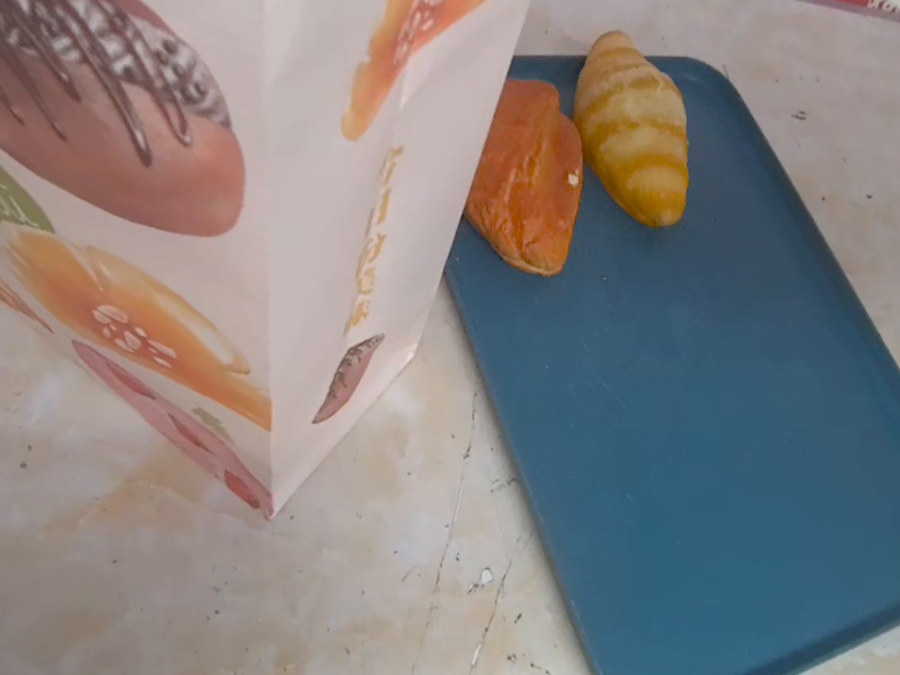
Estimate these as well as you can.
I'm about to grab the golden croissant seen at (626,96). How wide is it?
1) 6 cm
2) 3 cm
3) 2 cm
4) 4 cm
1)
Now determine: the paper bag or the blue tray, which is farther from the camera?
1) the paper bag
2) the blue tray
2)
